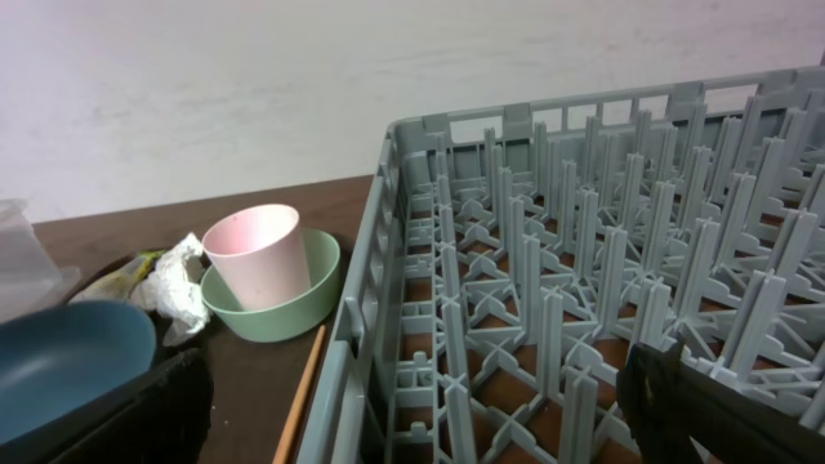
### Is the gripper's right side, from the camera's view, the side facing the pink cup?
no

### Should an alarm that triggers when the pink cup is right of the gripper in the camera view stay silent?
yes

